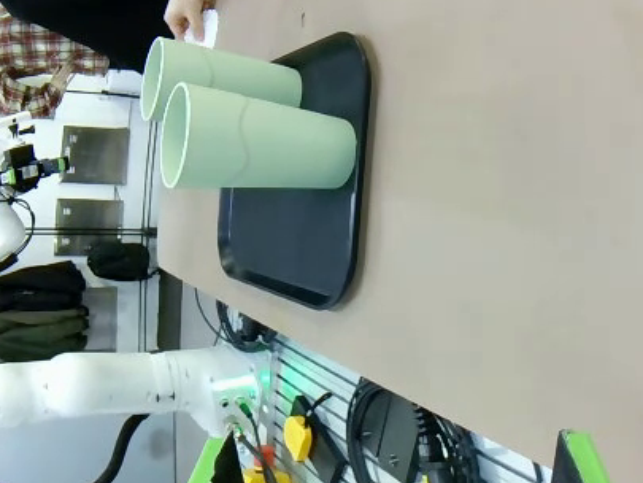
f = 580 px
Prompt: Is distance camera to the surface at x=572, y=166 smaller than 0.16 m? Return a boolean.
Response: False

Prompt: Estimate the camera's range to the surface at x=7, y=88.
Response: The surface at x=7, y=88 sits about 2.05 m away.

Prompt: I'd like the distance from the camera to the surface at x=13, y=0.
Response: Approximately 1.63 m.

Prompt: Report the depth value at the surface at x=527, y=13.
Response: Looks like 0.34 m.

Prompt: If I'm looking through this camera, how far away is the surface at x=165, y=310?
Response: Looks like 4.48 m.

